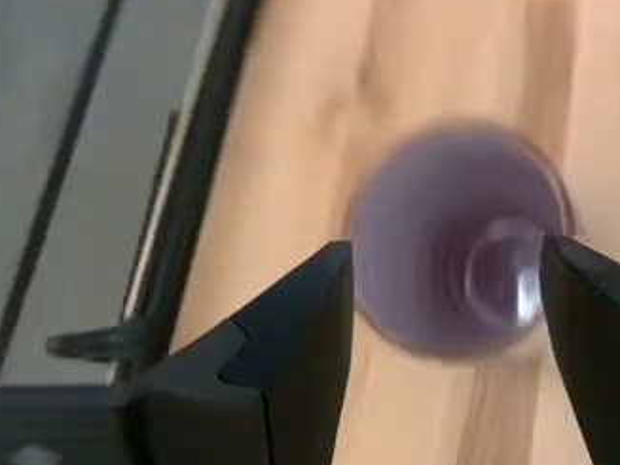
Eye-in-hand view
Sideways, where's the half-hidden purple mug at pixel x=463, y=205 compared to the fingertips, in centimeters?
1.9 to the right
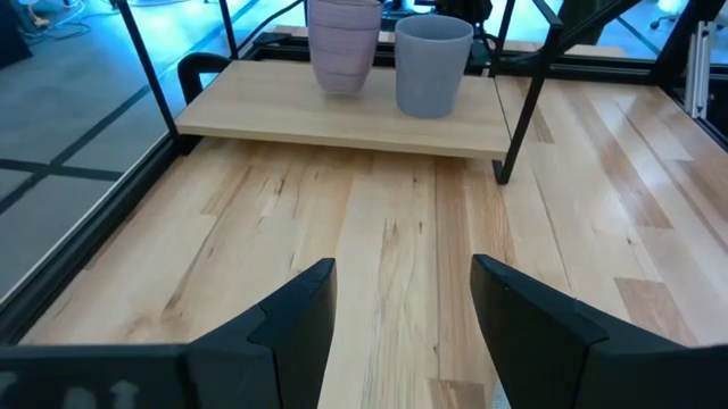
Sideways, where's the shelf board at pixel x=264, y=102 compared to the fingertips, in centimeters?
14.6 to the left
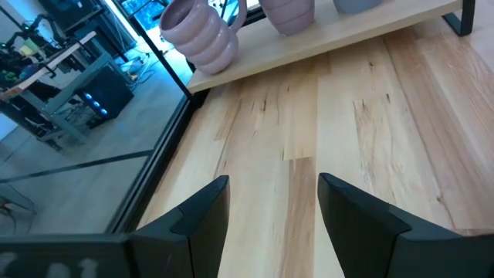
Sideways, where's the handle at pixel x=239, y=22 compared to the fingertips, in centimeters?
2.7 to the left
